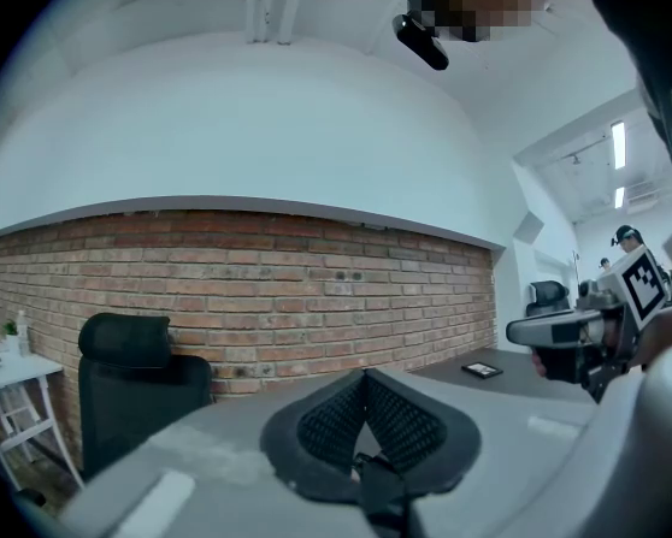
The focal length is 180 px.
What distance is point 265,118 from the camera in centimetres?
59.8

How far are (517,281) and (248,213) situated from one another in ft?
5.226

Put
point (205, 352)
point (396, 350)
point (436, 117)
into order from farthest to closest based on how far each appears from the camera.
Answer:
point (436, 117), point (396, 350), point (205, 352)

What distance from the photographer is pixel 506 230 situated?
95.8cm

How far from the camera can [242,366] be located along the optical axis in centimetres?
56.1

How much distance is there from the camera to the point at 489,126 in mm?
1021

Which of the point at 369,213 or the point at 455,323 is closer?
the point at 369,213

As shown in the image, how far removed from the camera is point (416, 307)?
785mm

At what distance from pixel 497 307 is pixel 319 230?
130.0 centimetres

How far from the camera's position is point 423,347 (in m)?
0.760

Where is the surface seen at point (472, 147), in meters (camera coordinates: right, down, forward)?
(0.987, -0.927, 0.987)

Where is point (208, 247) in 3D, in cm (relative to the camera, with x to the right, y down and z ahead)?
(-46.6, -8.1, 60.5)

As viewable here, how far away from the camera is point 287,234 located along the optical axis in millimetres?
691

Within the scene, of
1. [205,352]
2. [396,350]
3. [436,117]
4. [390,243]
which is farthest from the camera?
[436,117]

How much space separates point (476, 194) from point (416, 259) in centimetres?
62.6

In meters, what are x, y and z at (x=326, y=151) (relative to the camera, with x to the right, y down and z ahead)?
(-0.043, -0.459, 0.641)

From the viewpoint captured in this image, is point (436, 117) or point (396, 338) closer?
point (396, 338)

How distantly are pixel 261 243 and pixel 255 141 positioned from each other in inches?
15.09

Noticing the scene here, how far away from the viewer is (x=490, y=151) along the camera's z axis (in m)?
1.029

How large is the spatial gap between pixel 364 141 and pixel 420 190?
13.24 inches

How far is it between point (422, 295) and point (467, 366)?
405 mm

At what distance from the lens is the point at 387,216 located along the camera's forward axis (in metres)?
0.672
